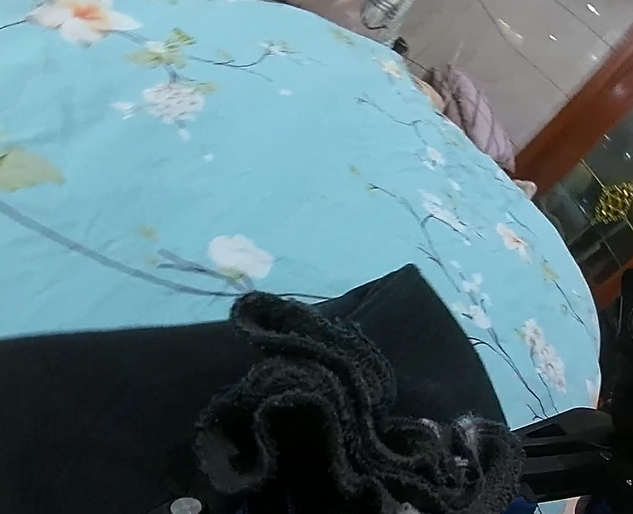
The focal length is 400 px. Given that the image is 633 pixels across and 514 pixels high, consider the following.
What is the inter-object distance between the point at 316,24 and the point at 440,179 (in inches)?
13.82

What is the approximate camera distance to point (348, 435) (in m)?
0.07

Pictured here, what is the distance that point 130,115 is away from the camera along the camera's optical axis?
0.22 metres

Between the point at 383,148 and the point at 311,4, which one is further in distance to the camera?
the point at 311,4

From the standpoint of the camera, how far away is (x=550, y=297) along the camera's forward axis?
16.54 inches

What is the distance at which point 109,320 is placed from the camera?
13.6 centimetres

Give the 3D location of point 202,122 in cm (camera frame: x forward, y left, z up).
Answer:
(25.6, 7.5, 9.5)

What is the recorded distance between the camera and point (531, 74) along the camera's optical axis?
1.54 meters

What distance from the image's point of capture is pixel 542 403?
0.26m

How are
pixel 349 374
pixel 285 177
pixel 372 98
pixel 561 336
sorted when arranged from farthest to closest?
pixel 372 98 > pixel 561 336 > pixel 285 177 > pixel 349 374

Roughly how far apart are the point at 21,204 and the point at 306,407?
15.1 cm

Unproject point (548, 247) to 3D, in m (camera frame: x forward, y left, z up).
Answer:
(0.546, -0.363, 0.030)

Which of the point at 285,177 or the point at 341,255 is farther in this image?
the point at 285,177

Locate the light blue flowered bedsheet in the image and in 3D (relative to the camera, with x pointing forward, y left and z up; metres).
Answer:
(83, 154), at (0.179, 0.119, 0.059)

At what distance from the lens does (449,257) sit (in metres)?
0.31

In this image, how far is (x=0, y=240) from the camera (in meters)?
0.12

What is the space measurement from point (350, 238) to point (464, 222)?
19.0cm

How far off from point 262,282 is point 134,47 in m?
0.24
